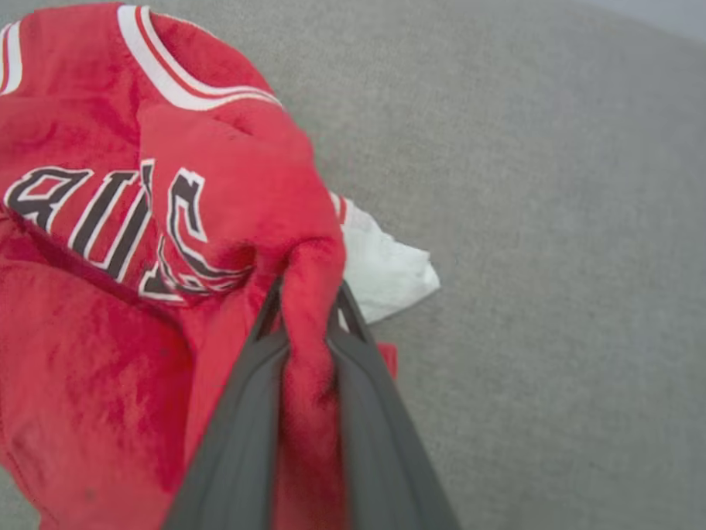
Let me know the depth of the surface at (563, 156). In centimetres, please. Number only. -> 23.6
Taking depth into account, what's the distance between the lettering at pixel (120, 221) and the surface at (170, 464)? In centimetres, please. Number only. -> 9.9
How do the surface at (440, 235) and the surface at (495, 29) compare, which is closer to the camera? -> surface at (440, 235)
